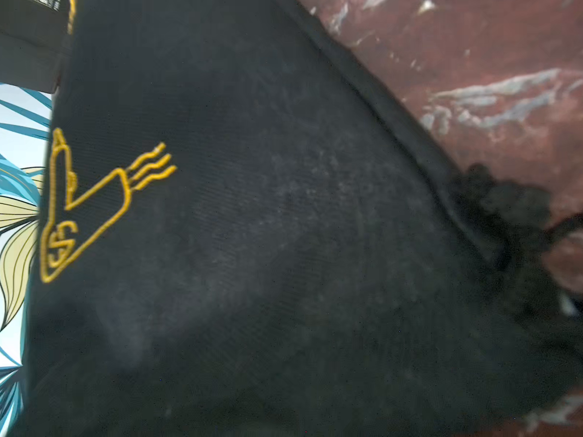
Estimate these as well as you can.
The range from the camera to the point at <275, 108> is 9.5 cm.
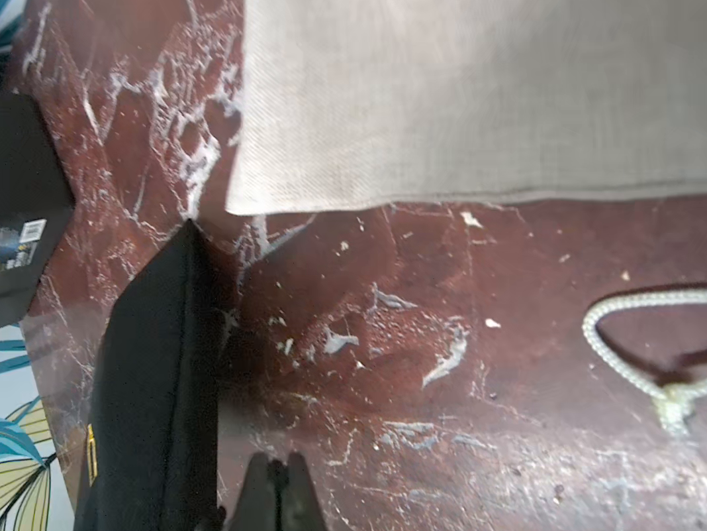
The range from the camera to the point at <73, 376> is 53.3 cm.
